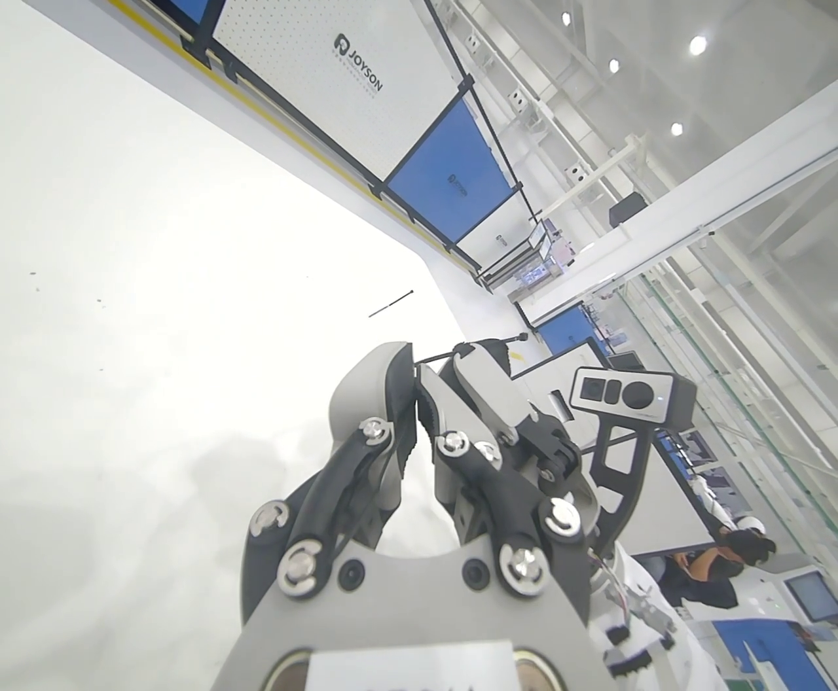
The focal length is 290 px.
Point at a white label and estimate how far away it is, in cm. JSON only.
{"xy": [461, 665], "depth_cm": 4.8}
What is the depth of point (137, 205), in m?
0.226
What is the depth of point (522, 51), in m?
4.013
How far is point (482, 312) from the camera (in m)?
2.727
